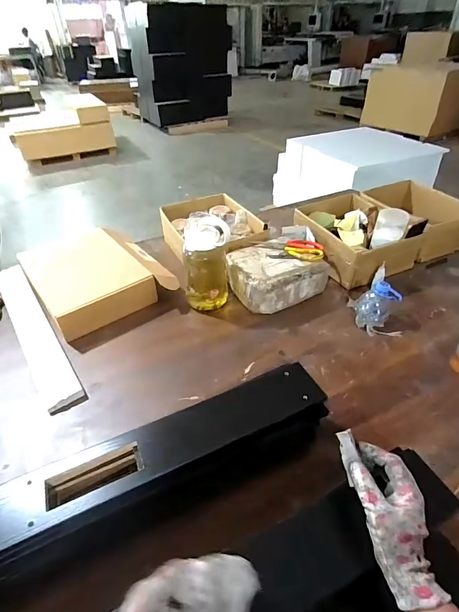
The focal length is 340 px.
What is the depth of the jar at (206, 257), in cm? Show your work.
Endpoints: (206, 213), (205, 312)
Actual size ≈ 25.2 cm
Size in pixels = √((206 − 205)² + (312 − 213)²) = 99 px
Depth = focal length × actual size / size in pixels = 340 × 25.2 / 99 = 86.5 cm
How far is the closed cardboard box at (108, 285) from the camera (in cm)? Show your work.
Endpoints: (57, 327), (173, 274)
Actual size ≈ 36.4 cm
Size in pixels = √((173 − 57)² + (327 − 274)²) = 128 px
Depth = focal length × actual size / size in pixels = 340 × 36.4 / 128 = 96.7 cm
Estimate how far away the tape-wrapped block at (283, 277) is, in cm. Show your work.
Endpoints: (227, 274), (329, 274)
Actual size ≈ 28.5 cm
Size in pixels = 329 − 227 = 102 px
Depth = focal length × actual size / size in pixels = 340 × 28.5 / 102 = 95.0 cm
